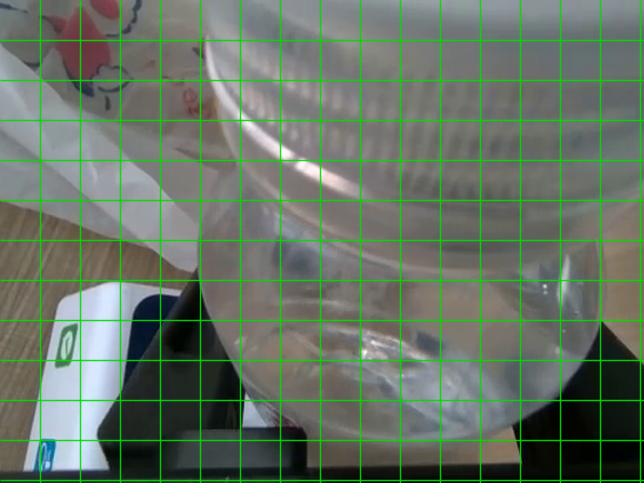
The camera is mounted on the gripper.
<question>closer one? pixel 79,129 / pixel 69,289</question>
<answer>Pixel 79,129.</answer>
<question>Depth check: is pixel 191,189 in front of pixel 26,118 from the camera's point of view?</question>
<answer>No.</answer>
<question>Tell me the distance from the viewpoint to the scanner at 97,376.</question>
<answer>~0.181 meters.</answer>
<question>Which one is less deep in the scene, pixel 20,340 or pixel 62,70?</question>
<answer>Pixel 20,340.</answer>
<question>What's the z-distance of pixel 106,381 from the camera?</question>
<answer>~0.182 meters.</answer>
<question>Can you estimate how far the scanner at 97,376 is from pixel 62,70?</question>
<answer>~0.176 meters.</answer>
